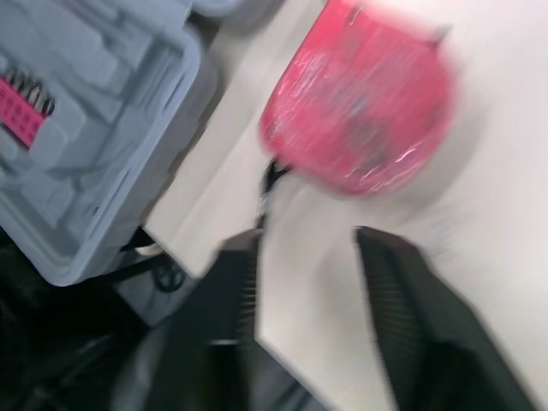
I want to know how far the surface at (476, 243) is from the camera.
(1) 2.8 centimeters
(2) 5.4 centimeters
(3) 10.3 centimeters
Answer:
3
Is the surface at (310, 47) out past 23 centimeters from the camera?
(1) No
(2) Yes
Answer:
1
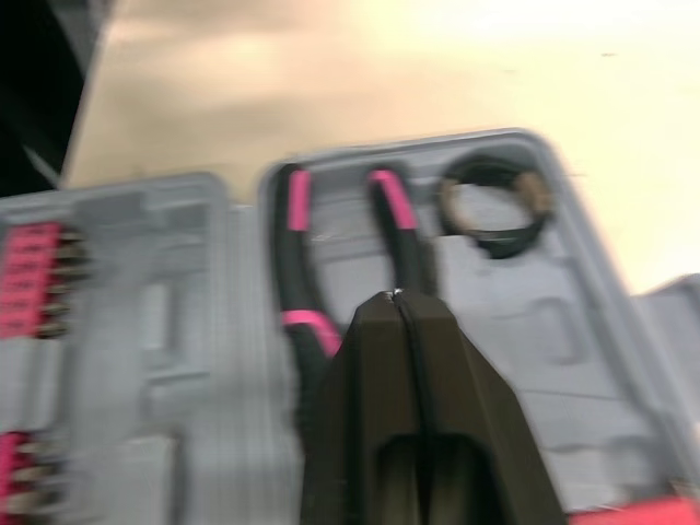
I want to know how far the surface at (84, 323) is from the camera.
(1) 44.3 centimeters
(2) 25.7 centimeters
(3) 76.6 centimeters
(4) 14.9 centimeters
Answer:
4
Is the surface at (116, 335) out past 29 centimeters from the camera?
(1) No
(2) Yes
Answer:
1
